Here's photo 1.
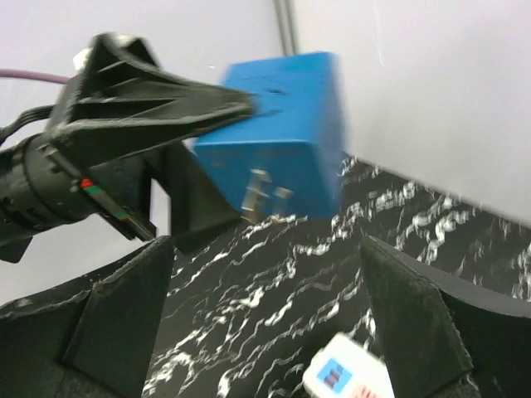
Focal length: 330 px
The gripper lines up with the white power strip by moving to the right.
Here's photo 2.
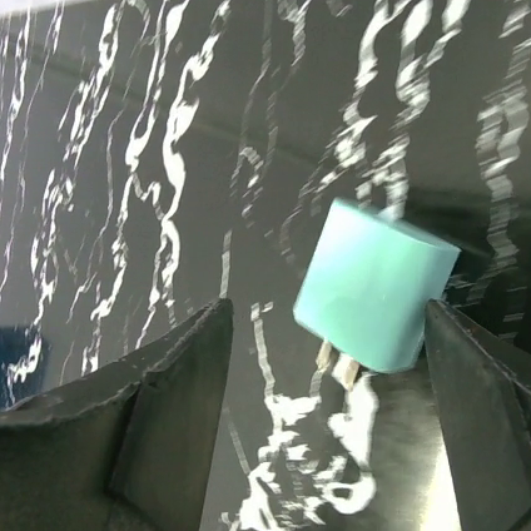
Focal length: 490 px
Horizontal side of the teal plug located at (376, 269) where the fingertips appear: left
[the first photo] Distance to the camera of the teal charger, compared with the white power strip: closer.
